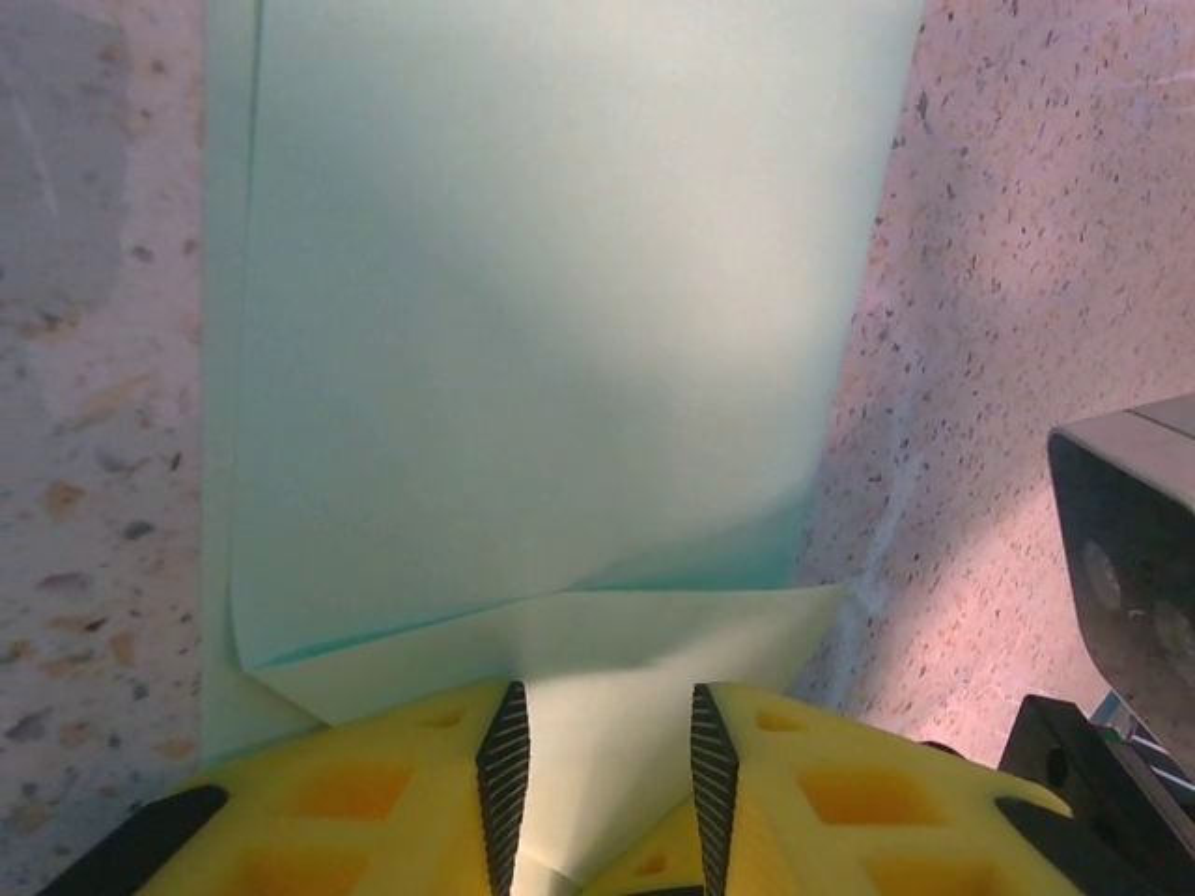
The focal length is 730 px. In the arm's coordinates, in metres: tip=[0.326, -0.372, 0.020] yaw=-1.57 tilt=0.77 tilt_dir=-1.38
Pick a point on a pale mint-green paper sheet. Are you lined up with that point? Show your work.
Pale mint-green paper sheet: at (525, 327)
Going straight down, the gripper lands at: (561, 680)
Offset right in the image ≈ -0.005 m
Offset up in the image ≈ 0.049 m
Image right, in the arm's axes = (cos(yaw), sin(yaw)) = (cos(-1.57), sin(-1.57)) = (0.001, -1.000)
Image up, in the arm's axes = (-sin(yaw), cos(yaw)) = (1.000, 0.001)
Move = offset right × image right + offset up × image up = -0.005 × (0.001, -1.000) + 0.049 × (1.000, 0.001) = (0.049, 0.005) m
Goal = tip + move = (0.326, -0.372) + (0.049, 0.005) = (0.375, -0.367) m
Length of the move = √(0.049² + 0.005²) = 0.049 m
Lined up (within 0.02 m)? 0.049 ≥ 0.02, so no
